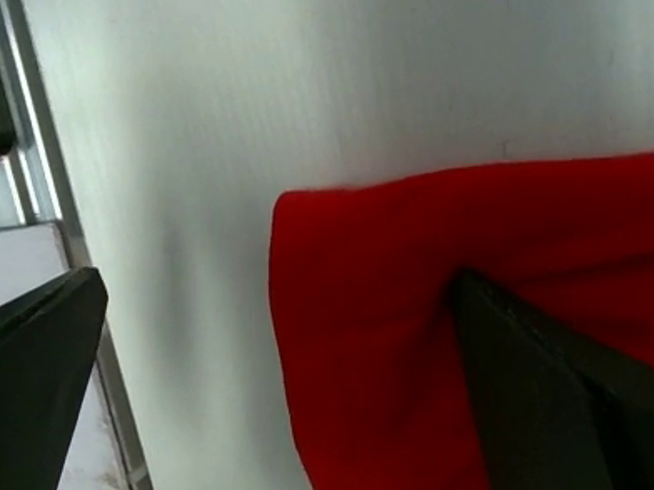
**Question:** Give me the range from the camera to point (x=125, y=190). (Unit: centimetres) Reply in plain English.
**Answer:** By my estimate, point (x=125, y=190) is 18.9 cm from the camera.

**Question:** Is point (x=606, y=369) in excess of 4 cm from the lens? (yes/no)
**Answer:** Yes

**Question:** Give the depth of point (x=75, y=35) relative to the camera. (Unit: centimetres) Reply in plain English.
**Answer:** The distance from the camera to point (x=75, y=35) is 18.0 cm.

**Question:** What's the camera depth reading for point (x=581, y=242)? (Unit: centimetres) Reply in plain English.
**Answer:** Relative to the camera, point (x=581, y=242) sits at a depth of 13.4 cm.

